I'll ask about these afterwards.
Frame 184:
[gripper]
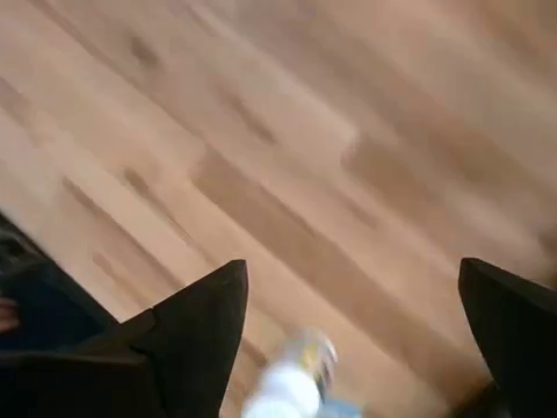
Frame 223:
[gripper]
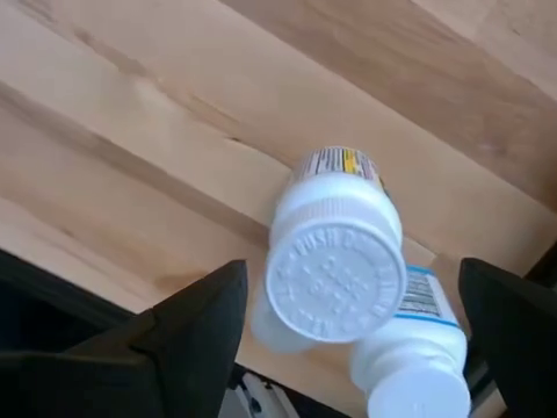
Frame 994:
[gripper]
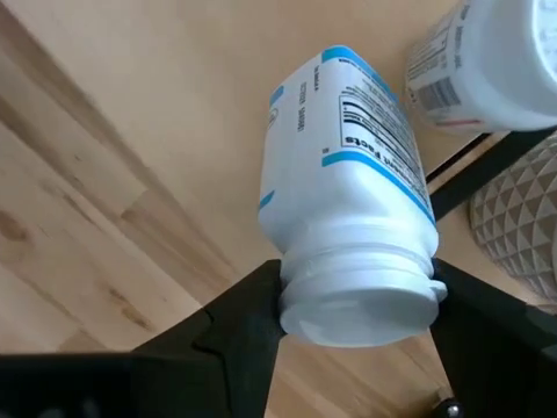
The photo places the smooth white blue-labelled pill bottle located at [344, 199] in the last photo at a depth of 3 inches.
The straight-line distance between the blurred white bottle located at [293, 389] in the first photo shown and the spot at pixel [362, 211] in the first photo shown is 5 inches.
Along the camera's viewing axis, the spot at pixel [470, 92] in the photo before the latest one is 7 inches out.
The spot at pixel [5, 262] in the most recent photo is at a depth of 14 inches.
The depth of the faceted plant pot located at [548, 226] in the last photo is 8 inches.
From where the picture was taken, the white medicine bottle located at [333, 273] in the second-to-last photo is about 4 inches away.
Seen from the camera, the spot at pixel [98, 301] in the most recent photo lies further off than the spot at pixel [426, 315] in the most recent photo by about 11 inches.
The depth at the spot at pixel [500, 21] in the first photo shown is 9 inches.
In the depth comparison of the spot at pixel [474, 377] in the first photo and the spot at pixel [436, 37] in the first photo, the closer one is the spot at pixel [436, 37] in the first photo.
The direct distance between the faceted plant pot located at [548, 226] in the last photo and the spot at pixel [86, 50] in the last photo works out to 10 inches.
